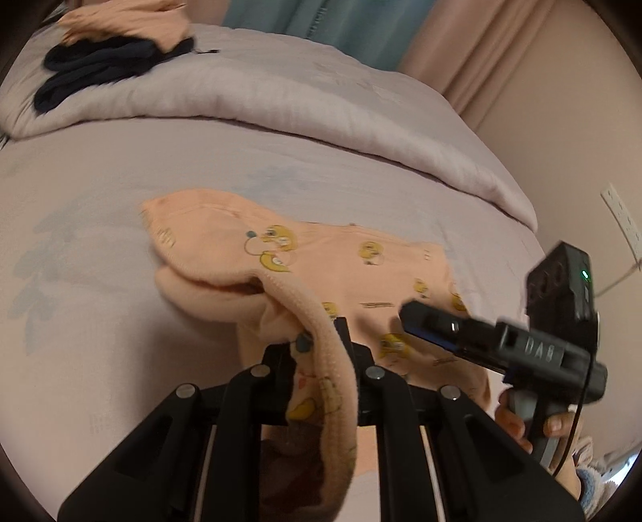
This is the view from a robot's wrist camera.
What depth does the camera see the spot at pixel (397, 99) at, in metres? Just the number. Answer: 0.552
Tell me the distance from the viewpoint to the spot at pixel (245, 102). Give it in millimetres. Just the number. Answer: 279
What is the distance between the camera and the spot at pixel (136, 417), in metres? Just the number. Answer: 0.097
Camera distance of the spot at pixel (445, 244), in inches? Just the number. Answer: 12.8
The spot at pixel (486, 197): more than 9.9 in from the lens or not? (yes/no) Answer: yes
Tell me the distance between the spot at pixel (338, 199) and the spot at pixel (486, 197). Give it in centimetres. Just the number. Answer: 47.2
